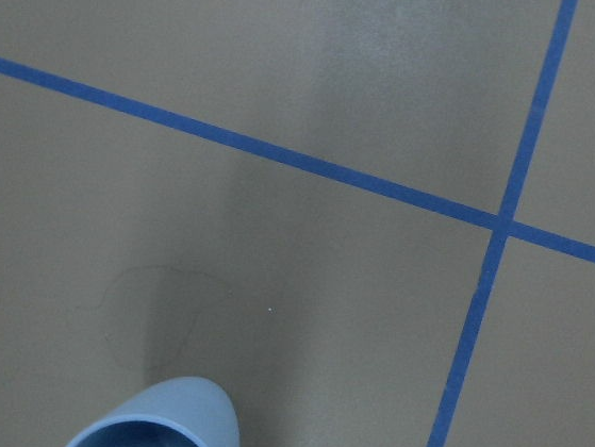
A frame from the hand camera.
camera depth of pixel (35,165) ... 12.8 in
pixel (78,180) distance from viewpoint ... 12.8 in
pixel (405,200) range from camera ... 12.6 in
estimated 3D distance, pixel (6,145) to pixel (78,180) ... 2.2 in
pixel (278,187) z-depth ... 12.7 in
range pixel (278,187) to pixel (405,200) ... 3.3 in
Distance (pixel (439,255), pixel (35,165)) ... 10.8 in
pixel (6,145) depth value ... 12.8 in
